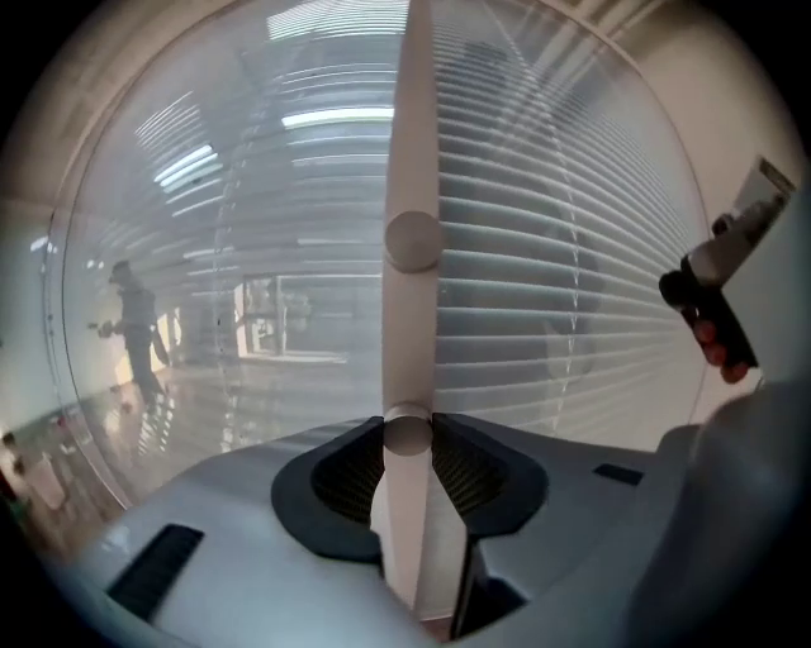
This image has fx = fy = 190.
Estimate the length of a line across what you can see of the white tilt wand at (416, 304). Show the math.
Physical span ≈ 2.9 cm
Opposite edges: (383, 303), (436, 305)
Apparent span = sqrt((436 - 383)^2 + (305 - 303)^2) = 53 px
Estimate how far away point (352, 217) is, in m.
0.12
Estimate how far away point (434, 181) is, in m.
0.10
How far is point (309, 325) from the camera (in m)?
0.12
